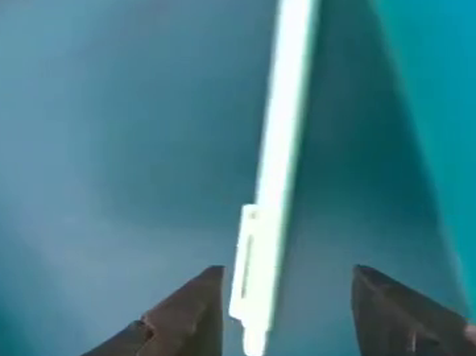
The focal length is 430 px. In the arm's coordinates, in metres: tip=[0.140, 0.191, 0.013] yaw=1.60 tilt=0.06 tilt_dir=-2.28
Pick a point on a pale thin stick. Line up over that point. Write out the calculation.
Pale thin stick: at (274, 170)
Going straight down, the gripper lands at: (293, 246)
Gap right in the picture ≈ -0.006 m
Gap up in the picture ≈ 0.025 m
Picture right, in the arm's axes = (cos(yaw), sin(yaw)) = (cos(1.60), sin(1.60)) = (-0.029, 1.000)
Picture up, in the arm's axes = (-sin(yaw), cos(yaw)) = (-1.000, -0.029)
Move = gap right · picture right + gap up · picture up = -0.006 · (-0.029, 1.000) + 0.025 · (-1.000, -0.029) = (-0.025, -0.007) m
Target = tip + move = (0.140, 0.191) + (-0.025, -0.007) = (0.115, 0.184) m
Distance to move = √((-0.025)² + (-0.007)²) = 0.026 m
Already lined up (within 0.02 m)? 0.026 ≥ 0.02, so no
